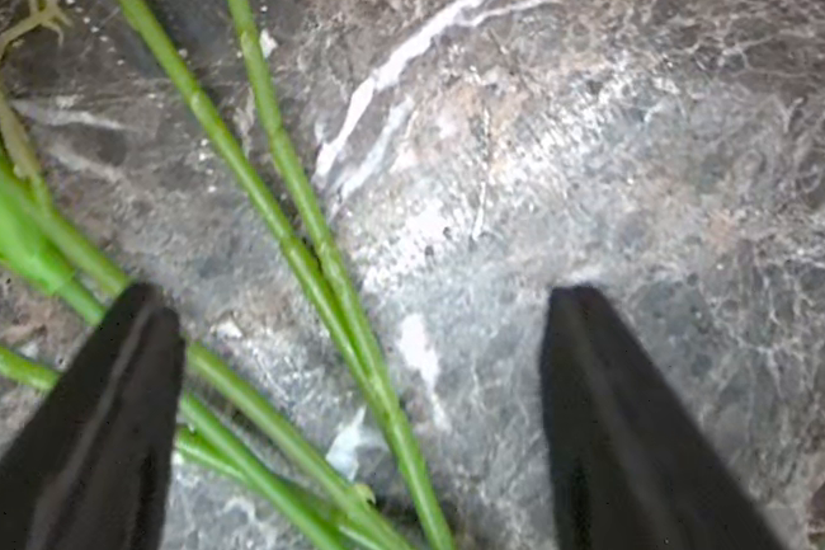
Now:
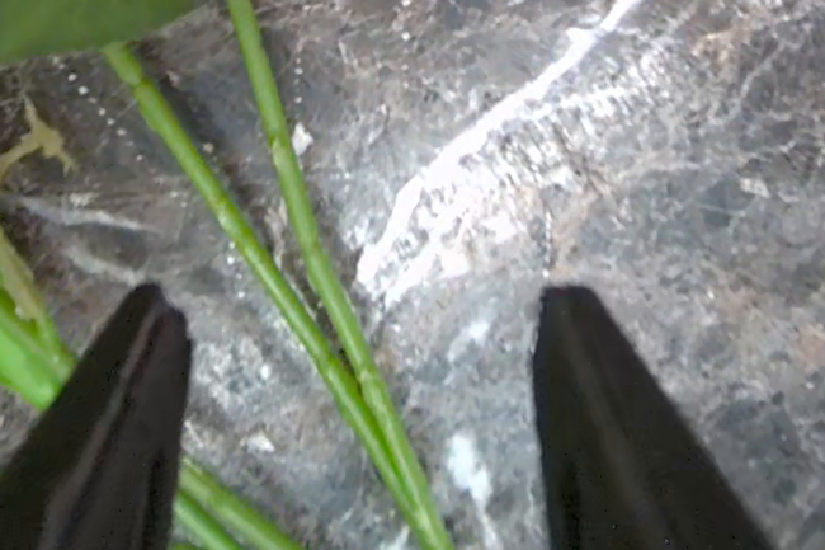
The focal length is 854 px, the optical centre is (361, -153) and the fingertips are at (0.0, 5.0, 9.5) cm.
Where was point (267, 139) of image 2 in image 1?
[236, 43]
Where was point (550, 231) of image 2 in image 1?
[488, 127]
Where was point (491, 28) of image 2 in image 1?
out of view
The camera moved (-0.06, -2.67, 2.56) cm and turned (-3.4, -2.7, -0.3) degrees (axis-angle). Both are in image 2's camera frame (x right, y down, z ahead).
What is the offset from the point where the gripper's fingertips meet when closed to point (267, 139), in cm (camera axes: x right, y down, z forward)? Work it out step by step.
Match in image 1: (236, 43)
Lens distortion: small
Corrected for the turn = (236, 43) rotated by (3.4, 2.7, 0.3) degrees = (277, -11)
Shift in y = -11 − 139 = -150 px
Pixels from centre = -11 − (-153) = 142 px
Depth = (focal length × move down − pixels from centre × move ahead) / shift = (854 × (-2.67) − 142 × 2.56) / (-150) = (-2280.18 − 363.52) / (-150) = -2643.7 / (-150) = 17.6 cm
Right of the camera ≈ -1.9 cm
Down from the camera ≈ 5.6 cm
Offset = (right, down, depth) − fingertips = (-1.9, 5.6, 17.6) − (0.0, 5.0, 9.5) = (-1.9, 0.6, 8.1) cm
If I closed now, would that point be between the fingertips? no
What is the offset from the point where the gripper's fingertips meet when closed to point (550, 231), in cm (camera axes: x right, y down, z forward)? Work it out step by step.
Match in image 1: (488, 127)
Lens distortion: small
Corrected for the turn = (488, 127) rotated by (3.4, 2.7, 0.3) degrees = (526, 75)
Shift in y = 75 − 231 = -156 px
Pixels from centre = 75 − (-153) = 228 px
Depth = (focal length × move down − pixels from centre × move ahead) / shift = (854 × (-2.67) − 228 × 2.56) / (-156) = (-2280.18 − 583.68) / (-156) = -2863.86 / (-156) = 18.4 cm
Right of the camera ≈ 4.1 cm
Down from the camera ≈ 7.7 cm
Offset = (right, down, depth) − fingertips = (4.1, 7.7, 18.4) − (0.0, 5.0, 9.5) = (4.1, 2.7, 8.9) cm
If I closed now, would that point be between the fingertips? no
